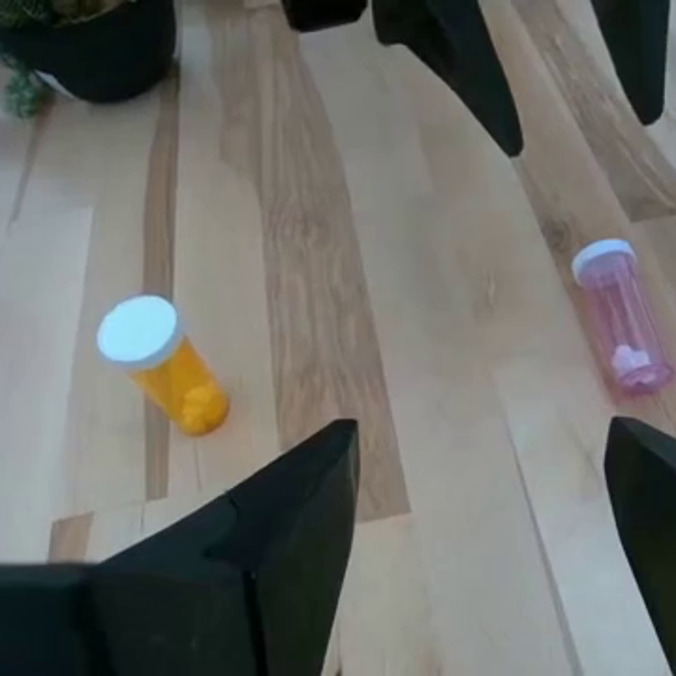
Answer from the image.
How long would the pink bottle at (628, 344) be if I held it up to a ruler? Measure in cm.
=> Probably 6.5 cm.
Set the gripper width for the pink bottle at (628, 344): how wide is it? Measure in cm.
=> About 2.5 cm, judging by the image.
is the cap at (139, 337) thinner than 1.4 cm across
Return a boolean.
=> False
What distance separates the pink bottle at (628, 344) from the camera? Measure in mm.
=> I'd say 254 mm.
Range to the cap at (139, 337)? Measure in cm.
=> 19.8 cm or so.
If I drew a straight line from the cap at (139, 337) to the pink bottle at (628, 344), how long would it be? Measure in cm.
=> My estimate is 18.6 cm.
